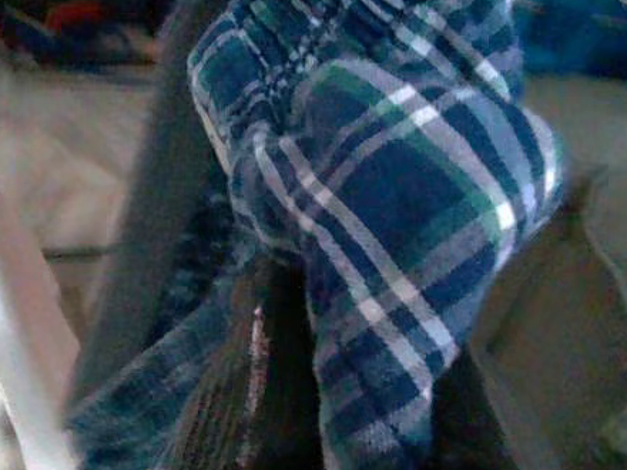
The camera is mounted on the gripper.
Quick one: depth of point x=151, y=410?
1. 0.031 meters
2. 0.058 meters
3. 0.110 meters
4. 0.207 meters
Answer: 3
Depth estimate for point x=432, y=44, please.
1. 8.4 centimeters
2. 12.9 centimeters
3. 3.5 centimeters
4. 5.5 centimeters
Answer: 1
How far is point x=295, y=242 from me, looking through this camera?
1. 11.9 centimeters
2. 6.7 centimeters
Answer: 2
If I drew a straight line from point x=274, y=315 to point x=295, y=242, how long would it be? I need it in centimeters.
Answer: 0.9 centimeters
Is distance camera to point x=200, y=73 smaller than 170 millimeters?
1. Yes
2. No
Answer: 1
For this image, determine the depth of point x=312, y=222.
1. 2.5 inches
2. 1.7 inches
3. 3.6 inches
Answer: 1
